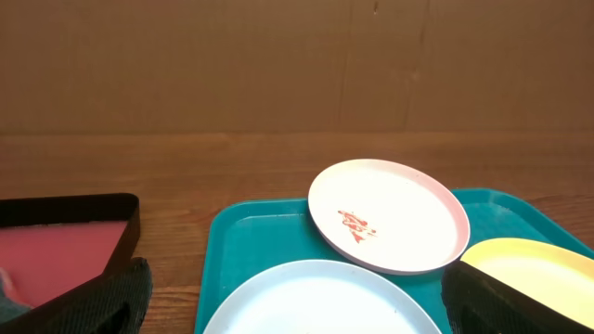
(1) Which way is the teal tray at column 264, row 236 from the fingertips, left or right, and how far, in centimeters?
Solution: left: 3.8
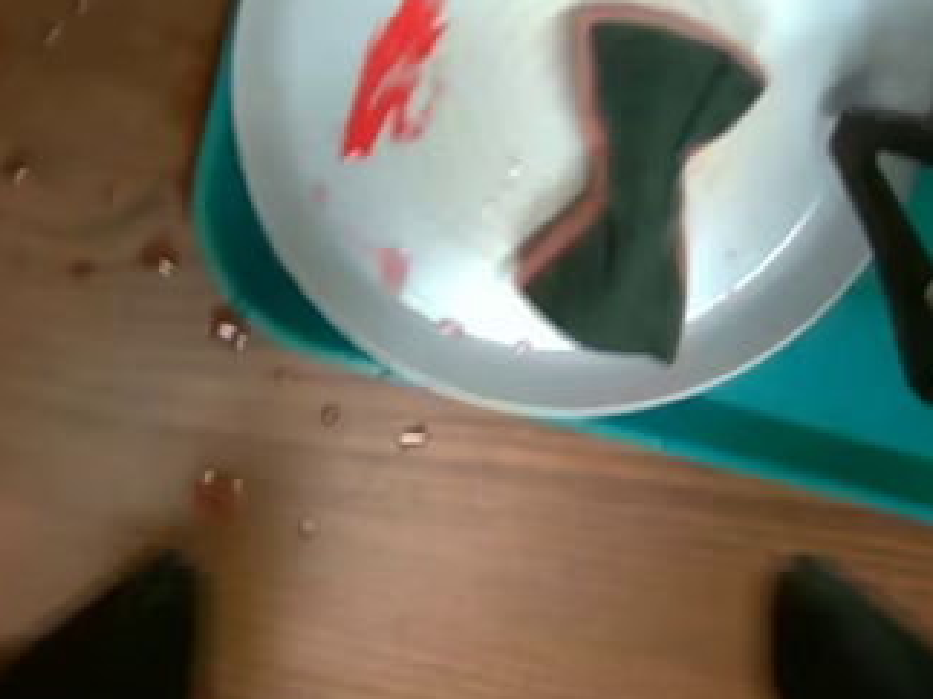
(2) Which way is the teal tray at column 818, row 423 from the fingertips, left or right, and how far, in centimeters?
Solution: right: 11.1
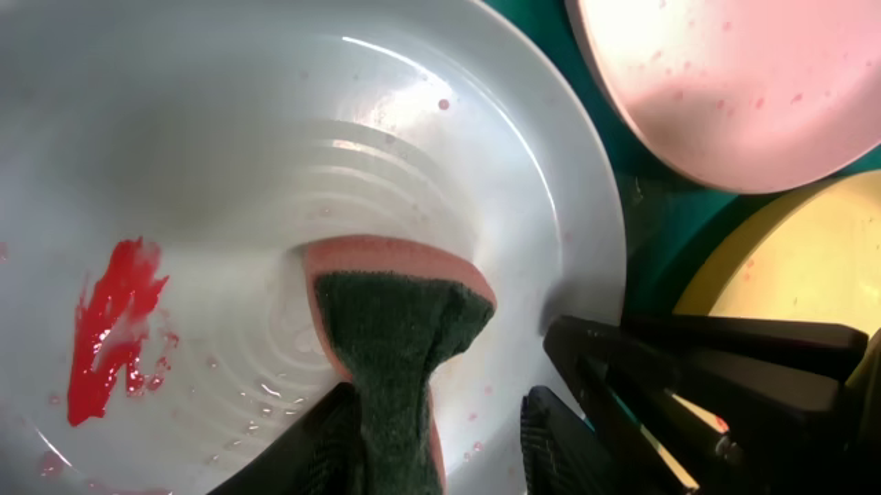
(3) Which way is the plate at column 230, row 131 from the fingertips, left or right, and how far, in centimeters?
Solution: left: 5.2
